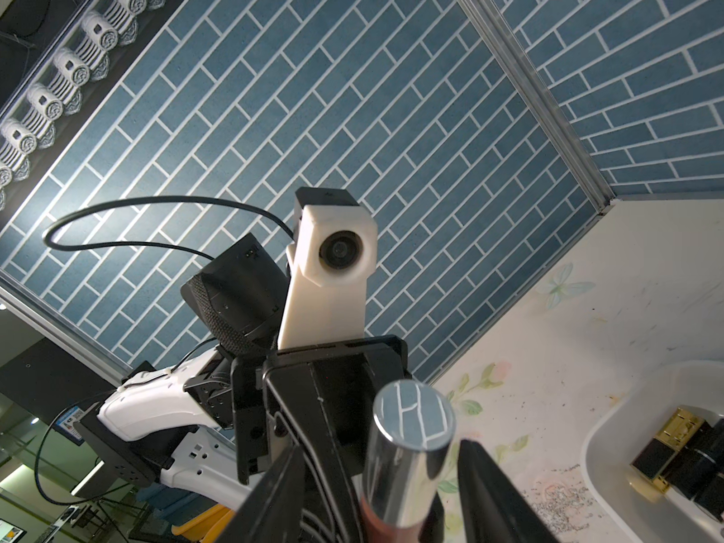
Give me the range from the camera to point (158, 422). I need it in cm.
33.4 cm.

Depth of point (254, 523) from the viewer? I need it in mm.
61 mm.

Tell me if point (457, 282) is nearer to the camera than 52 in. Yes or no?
Yes.

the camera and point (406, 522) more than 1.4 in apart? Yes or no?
Yes.

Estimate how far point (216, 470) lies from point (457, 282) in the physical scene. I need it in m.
0.565 m.

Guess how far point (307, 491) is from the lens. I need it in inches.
4.6 in.

